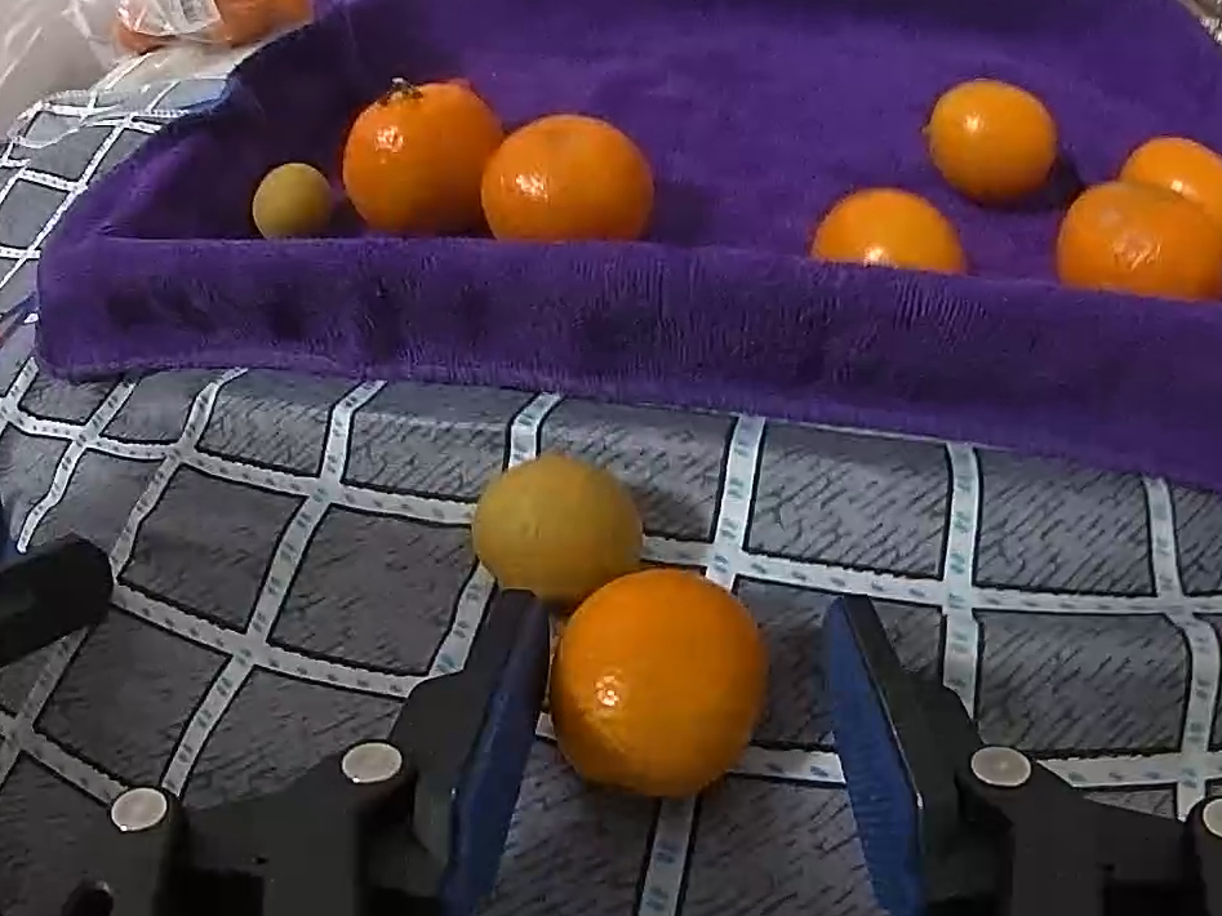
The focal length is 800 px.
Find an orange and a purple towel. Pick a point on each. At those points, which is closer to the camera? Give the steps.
Orange: pixel (662, 654), depth ≈ 10.4 cm
Purple towel: pixel (777, 79), depth ≈ 25.5 cm
Compare the depths: 10.4 < 25.5
Closer to the camera: orange
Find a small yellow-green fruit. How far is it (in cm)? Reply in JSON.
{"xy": [289, 207], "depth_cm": 19.6}
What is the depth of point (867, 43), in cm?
27.0
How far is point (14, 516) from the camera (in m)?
0.147
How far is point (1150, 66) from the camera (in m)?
0.234
